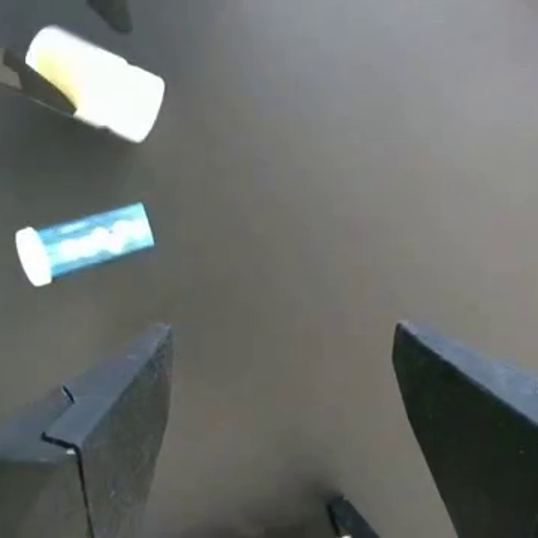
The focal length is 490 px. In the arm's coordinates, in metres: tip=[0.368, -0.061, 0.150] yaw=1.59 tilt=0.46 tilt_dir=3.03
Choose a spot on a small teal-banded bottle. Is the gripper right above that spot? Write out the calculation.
Small teal-banded bottle: at (81, 244)
Going straight down, the gripper lands at: (251, 329)
Gap right in the picture ≈ -0.084 m
Gap up in the picture ≈ 0.042 m
Picture right, in the arm's axes = (cos(yaw), sin(yaw)) = (cos(1.59), sin(1.59)) = (-0.019, 1.000)
Picture up, in the arm's axes = (-sin(yaw), cos(yaw)) = (-1.000, -0.019)
Move = gap right × picture right + gap up × picture up = -0.084 × (-0.019, 1.000) + 0.042 × (-1.000, -0.019) = (-0.040, -0.085) m
Goal = tip + move = (0.368, -0.061) + (-0.040, -0.085) = (0.328, -0.146) m
Distance to move = √((-0.040)² + (-0.085)²) = 0.094 m
Lined up (within 0.02 m)? 0.094 ≥ 0.02, so no
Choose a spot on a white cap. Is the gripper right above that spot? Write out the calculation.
White cap: at (114, 90)
Going straight down, the gripper lands at: (251, 329)
Gap right in the picture ≈ -0.067 m
Gap up in the picture ≈ 0.113 m
Picture right, in the arm's axes = (cos(yaw), sin(yaw)) = (cos(1.59), sin(1.59)) = (-0.019, 1.000)
Picture up, in the arm's axes = (-sin(yaw), cos(yaw)) = (-1.000, -0.019)
Move = gap right × picture right + gap up × picture up = -0.067 × (-0.019, 1.000) + 0.113 × (-1.000, -0.019) = (-0.112, -0.069) m
Goal = tip + move = (0.368, -0.061) + (-0.112, -0.069) = (0.256, -0.130) m
Distance to move = √((-0.112)² + (-0.069)²) = 0.132 m
Lined up (within 0.02 m)? 0.132 ≥ 0.02, so no
